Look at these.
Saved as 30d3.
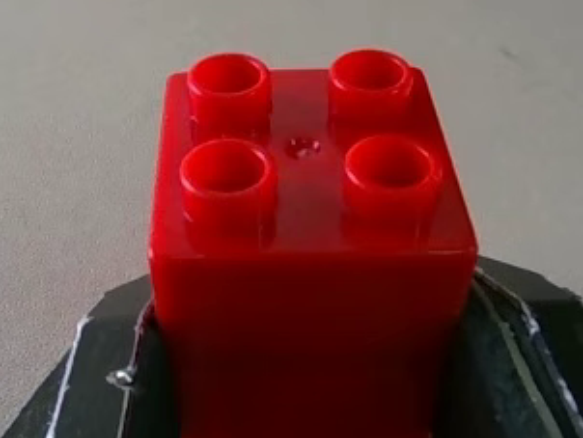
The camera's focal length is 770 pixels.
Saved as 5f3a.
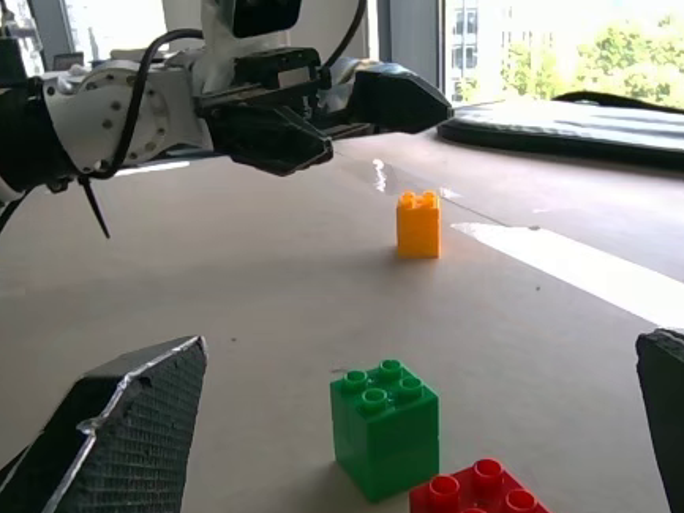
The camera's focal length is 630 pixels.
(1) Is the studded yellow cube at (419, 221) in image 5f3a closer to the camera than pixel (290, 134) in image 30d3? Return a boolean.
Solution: false
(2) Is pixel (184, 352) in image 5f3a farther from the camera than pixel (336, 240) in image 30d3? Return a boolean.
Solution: true
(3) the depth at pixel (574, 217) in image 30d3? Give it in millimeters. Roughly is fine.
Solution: 132
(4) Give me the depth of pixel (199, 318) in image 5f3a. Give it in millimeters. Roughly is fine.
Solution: 386
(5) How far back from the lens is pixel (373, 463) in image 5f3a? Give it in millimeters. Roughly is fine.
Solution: 222
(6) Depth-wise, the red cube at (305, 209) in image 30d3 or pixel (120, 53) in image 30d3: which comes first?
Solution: red cube at (305, 209) in image 30d3
